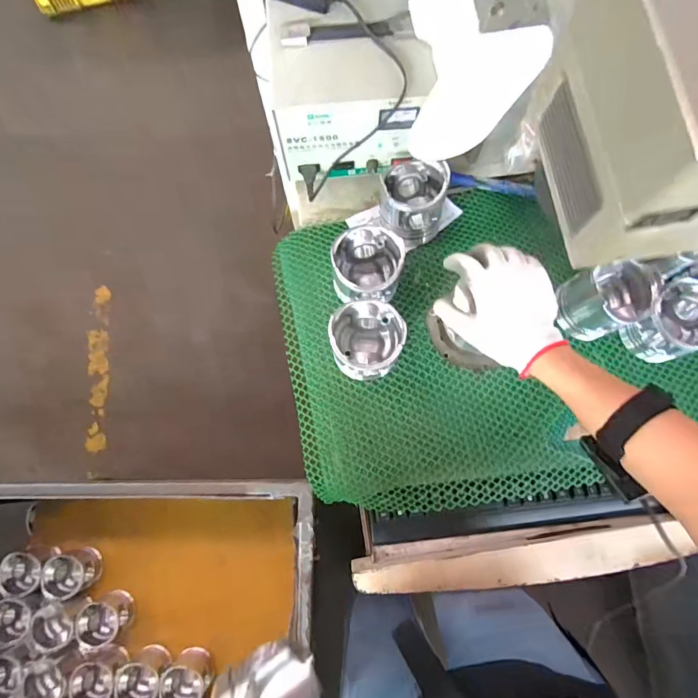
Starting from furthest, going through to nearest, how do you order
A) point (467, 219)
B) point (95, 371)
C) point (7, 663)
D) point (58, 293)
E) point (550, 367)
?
point (58, 293) > point (95, 371) > point (7, 663) > point (467, 219) > point (550, 367)

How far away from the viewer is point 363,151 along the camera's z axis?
0.62 metres

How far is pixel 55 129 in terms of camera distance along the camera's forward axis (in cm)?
167.5

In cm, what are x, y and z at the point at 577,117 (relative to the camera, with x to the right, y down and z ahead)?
(12.0, -12.0, 22.7)

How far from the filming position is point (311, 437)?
552 millimetres

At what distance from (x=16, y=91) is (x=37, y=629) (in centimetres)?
178.3

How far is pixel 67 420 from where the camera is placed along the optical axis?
1.47m

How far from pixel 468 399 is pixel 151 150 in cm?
167.5

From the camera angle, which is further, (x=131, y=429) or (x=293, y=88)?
(x=131, y=429)

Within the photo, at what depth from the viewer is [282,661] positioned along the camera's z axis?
0.41 m

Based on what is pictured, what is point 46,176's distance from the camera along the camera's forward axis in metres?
1.56

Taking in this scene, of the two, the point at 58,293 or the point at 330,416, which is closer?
the point at 330,416

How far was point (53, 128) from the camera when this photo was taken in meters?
1.67

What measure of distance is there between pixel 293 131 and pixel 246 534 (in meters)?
0.82

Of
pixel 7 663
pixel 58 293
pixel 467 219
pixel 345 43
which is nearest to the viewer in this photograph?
pixel 345 43

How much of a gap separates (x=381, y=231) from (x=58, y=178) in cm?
157.5

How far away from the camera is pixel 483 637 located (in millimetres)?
549

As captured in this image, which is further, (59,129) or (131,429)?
(59,129)

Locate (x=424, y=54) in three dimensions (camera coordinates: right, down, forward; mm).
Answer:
(90, -351, 523)

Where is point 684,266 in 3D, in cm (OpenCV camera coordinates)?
(44.7, -10.7, 56.5)

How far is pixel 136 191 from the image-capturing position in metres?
1.64

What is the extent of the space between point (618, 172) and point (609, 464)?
11.15 inches

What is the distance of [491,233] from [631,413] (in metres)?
0.35
